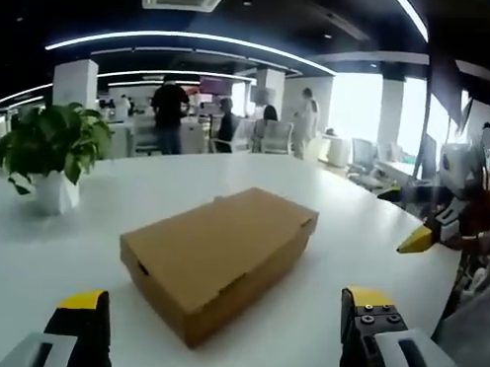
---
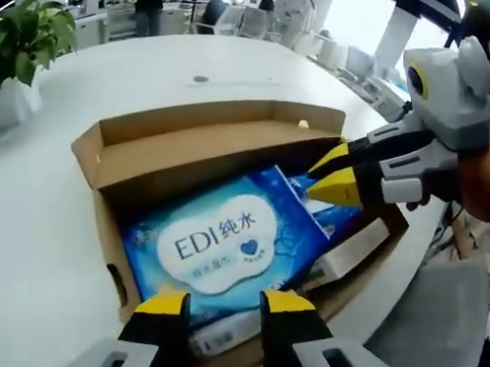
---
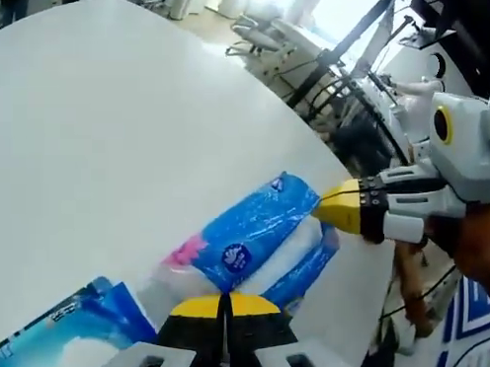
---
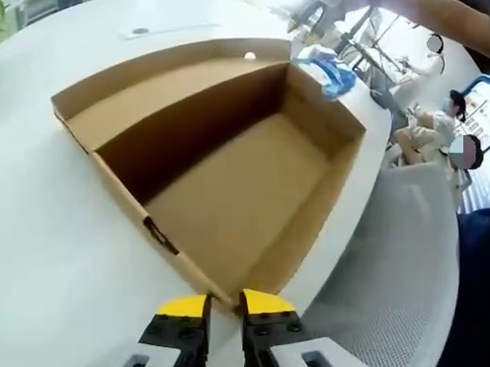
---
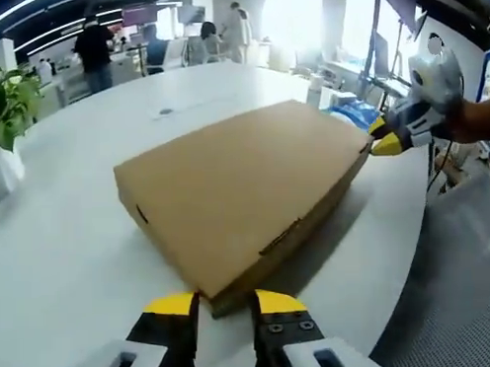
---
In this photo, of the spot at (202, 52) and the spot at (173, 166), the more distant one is the spot at (202, 52).
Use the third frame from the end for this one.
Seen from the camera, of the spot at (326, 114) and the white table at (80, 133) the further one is the spot at (326, 114).
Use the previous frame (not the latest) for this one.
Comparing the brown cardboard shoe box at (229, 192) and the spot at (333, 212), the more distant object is the spot at (333, 212).
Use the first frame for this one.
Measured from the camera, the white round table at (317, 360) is 0.18m away.
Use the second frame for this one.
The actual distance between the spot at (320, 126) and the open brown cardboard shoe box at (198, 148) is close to 0.19m.
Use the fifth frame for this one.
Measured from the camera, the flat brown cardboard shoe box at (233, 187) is 0.15m away.
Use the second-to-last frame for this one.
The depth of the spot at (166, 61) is 0.28m.
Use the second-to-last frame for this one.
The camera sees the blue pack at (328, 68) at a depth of 0.46m.
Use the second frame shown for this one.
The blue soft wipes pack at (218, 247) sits 0.17m from the camera.
